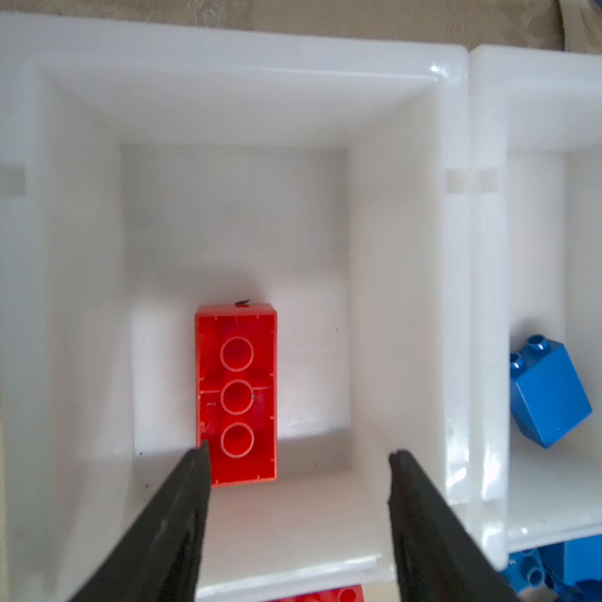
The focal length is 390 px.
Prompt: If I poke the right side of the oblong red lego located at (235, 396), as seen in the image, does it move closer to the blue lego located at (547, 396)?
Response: no

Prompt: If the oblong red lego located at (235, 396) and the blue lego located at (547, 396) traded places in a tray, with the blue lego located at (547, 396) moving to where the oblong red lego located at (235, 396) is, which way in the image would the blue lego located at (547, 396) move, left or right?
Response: left

